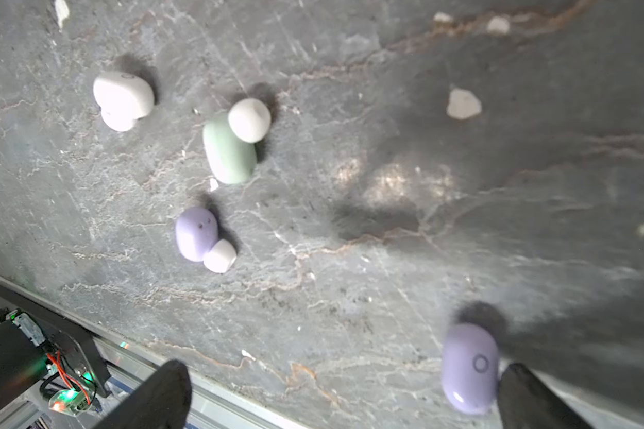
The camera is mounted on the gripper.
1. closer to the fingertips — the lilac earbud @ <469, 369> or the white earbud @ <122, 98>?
lilac earbud
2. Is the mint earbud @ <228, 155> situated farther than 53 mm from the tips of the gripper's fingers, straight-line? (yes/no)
Yes
